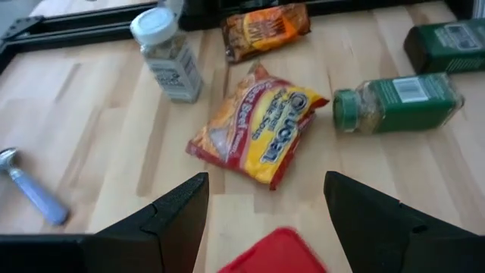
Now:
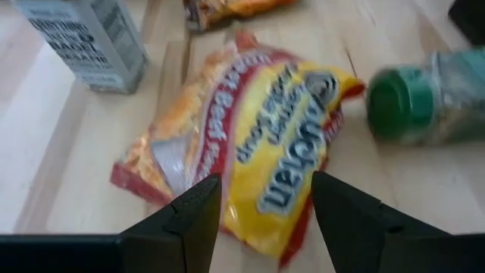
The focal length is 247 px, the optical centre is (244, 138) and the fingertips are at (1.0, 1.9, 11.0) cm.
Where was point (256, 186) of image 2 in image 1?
[260, 151]
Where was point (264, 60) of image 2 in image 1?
[268, 86]
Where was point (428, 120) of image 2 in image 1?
[355, 120]
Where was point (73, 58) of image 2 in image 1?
[165, 84]
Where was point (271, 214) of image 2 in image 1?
[266, 163]
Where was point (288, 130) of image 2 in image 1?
[278, 124]
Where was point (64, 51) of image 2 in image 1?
[161, 81]
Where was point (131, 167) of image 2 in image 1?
[197, 143]
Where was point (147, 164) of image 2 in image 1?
[206, 141]
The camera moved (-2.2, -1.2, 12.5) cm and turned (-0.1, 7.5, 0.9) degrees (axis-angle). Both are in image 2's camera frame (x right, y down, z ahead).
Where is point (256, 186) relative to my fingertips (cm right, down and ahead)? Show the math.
Match in image 1: (260, 151)
Lens distortion: small, but the parallax is too slight for a reliable depth
Depth by eye ≈ 11.9 cm
Right of the camera = (x - centre x) · depth / focal length = (256 - 244) · 11.9 / 247 = 0.6 cm
Down from the camera = (y - centre y) · depth / focal length = (186 - 138) · 11.9 / 247 = 2.3 cm
Offset = (right, down, depth) - fingertips = (0.6, 2.3, 11.9) - (1.0, 1.9, 11.0) = (-0.4, 0.4, 0.9) cm
Between the fingers? maybe
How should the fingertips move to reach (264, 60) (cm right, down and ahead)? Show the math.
Match in image 1: (268, 86)
Lens distortion: small
With the camera's turn undone = (268, 86) rotated by (0.1, -7.5, -0.9) degrees = (235, 86)
Shift in x = 235 - 264 = -29 px
Pixels from centre = 235 - 244 = -9 px
Depth = (focal length · move right - pixels from centre · move ahead) / shift = (247 · (-2.2) - (-9) · 12.5) / (-29) = (-543.4 - (-112.5)) / (-29) = -430.9 / (-29) = 14.9 cm
Right of the camera = (x - centre x) · depth / focal length = (264 - 244) · 14.9 / 247 = 1.2 cm
Down from the camera = (y - centre y) · depth / focal length = (60 - 138) · 14.9 / 247 = -4.7 cm
Offset = (right, down, depth) - fingertips = (1.2, -4.7, 14.9) - (1.0, 1.9, 11.0) = (0.2, -6.6, 3.9) cm
Between the fingers? no
